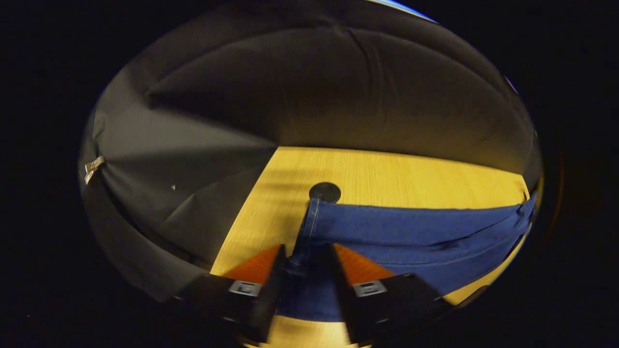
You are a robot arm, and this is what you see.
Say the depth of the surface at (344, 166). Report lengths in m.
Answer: roughly 0.332 m
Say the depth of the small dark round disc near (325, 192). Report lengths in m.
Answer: roughly 0.285 m
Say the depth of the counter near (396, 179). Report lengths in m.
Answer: roughly 0.287 m
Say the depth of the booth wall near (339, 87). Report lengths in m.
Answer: roughly 0.178 m
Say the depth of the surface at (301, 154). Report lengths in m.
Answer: roughly 0.377 m
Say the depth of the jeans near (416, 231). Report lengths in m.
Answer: roughly 0.193 m
